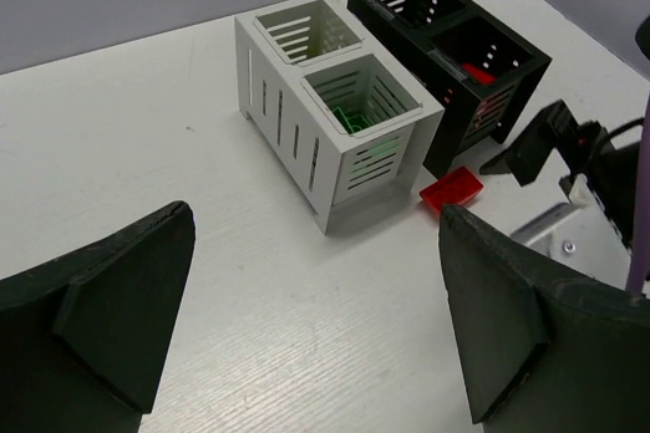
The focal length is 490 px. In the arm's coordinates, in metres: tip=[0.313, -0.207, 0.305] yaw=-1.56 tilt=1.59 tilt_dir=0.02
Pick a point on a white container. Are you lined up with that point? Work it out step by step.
White container: pixel (339, 67)
Spot straight below the gripper: (281, 426)
Error right in the image ≈ 0.027 m
Error up in the image ≈ 0.264 m
Image right, in the arm's axes = (cos(yaw), sin(yaw)) = (cos(-1.56), sin(-1.56)) = (0.011, -1.000)
Image up, in the arm's axes = (-sin(yaw), cos(yaw)) = (1.000, 0.011)
Move = error right × image right + error up × image up = 0.027 × (0.011, -1.000) + 0.264 × (1.000, 0.011) = (0.264, -0.024) m
New position = tip + move = (0.313, -0.207) + (0.264, -0.024) = (0.577, -0.231) m
Distance to move = √(0.264² + (-0.024)²) = 0.265 m
Lined up (within 0.02 m)? 0.265 ≥ 0.02, so no
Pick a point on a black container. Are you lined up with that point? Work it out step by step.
Black container: pixel (475, 88)
Spot straight below the gripper: (281, 426)
Error right in the image ≈ 0.149 m
Error up in the image ≈ 0.246 m
Image right, in the arm's axes = (cos(yaw), sin(yaw)) = (cos(-1.56), sin(-1.56)) = (0.011, -1.000)
Image up, in the arm's axes = (-sin(yaw), cos(yaw)) = (1.000, 0.011)
Move = error right × image right + error up × image up = 0.149 × (0.011, -1.000) + 0.246 × (1.000, 0.011) = (0.248, -0.146) m
New position = tip + move = (0.313, -0.207) + (0.248, -0.146) = (0.561, -0.353) m
Distance to move = √(0.248² + (-0.146)²) = 0.288 m
Lined up (within 0.02 m)? 0.288 ≥ 0.02, so no
